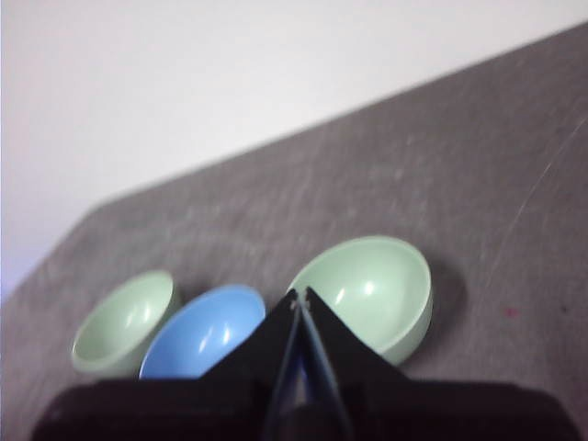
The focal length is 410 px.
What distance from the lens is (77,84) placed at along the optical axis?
2.899 feet

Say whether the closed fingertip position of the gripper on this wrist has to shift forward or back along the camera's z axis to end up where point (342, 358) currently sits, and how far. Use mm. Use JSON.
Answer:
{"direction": "back", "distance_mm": 46}

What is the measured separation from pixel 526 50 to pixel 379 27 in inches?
9.27

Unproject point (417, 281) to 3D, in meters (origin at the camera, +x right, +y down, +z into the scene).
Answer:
(0.099, 0.053, 0.352)

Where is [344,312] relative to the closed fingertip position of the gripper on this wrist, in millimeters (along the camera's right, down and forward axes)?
(42, 66, 272)

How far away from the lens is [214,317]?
44.8 cm

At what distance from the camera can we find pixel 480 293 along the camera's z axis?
36.0 centimetres

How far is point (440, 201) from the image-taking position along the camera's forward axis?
0.47 meters

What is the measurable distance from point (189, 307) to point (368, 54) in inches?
21.27

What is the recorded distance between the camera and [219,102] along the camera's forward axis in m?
0.85

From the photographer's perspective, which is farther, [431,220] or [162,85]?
[162,85]

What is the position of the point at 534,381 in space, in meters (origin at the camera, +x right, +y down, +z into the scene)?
(0.160, 0.112, 0.286)

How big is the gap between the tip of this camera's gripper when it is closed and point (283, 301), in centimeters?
1.6

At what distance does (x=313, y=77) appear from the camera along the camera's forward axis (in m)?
0.78

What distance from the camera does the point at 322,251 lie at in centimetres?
50.4

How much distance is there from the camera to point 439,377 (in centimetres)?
32.0

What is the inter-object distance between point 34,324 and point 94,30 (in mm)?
557

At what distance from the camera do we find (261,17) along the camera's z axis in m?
0.73

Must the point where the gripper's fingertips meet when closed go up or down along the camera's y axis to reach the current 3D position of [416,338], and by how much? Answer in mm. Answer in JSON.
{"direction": "down", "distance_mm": 64}

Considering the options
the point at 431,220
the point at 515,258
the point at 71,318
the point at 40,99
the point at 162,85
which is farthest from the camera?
the point at 40,99

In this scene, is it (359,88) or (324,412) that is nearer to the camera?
(324,412)

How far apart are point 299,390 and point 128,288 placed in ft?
1.55

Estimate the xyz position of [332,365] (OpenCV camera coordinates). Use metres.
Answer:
(0.006, 0.030, 0.085)

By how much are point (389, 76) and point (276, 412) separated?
0.75m

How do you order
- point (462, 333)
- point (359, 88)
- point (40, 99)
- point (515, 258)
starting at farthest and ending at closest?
point (40, 99)
point (359, 88)
point (515, 258)
point (462, 333)

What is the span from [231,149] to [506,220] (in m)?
0.64

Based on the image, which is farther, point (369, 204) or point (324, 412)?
point (369, 204)
